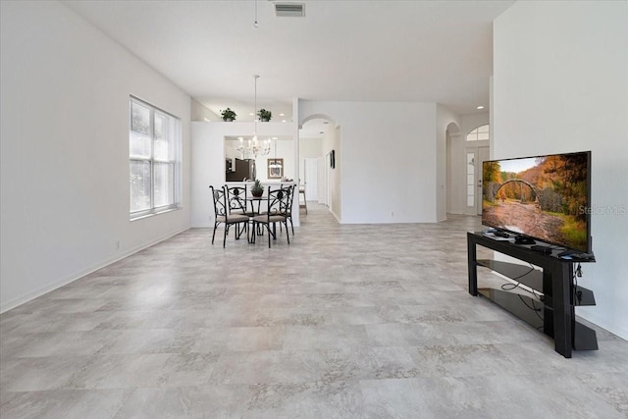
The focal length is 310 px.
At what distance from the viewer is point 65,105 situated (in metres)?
3.25

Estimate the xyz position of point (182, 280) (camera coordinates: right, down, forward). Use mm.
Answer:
(-1414, 757, 3348)

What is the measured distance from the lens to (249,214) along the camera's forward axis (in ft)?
18.6

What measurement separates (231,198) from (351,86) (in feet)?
10.8

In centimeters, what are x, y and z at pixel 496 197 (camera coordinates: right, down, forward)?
(155, -10, 266)

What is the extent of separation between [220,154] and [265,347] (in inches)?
233

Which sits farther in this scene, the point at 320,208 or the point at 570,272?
the point at 320,208

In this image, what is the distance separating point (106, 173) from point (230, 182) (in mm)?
3396

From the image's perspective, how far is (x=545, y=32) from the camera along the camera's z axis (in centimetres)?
273

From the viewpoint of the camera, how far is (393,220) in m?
7.89

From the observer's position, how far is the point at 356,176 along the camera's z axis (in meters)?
7.82

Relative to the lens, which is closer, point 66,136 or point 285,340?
point 285,340

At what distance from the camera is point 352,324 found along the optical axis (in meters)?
2.28

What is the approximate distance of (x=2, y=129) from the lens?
2562 millimetres

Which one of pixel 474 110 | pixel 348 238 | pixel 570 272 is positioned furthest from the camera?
pixel 474 110

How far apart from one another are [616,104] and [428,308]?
76.1 inches

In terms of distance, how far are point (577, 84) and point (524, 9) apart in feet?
3.87

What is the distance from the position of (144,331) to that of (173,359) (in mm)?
511

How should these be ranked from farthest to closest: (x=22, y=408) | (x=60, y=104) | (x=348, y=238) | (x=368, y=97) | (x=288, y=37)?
1. (x=368, y=97)
2. (x=348, y=238)
3. (x=288, y=37)
4. (x=60, y=104)
5. (x=22, y=408)

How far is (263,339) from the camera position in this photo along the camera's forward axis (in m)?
2.06

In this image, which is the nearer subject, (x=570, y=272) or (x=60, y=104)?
(x=570, y=272)

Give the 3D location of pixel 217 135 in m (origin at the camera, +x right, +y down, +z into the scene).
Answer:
(-2.21, -1.69, 7.16)

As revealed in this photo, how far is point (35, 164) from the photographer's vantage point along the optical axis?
2895 mm
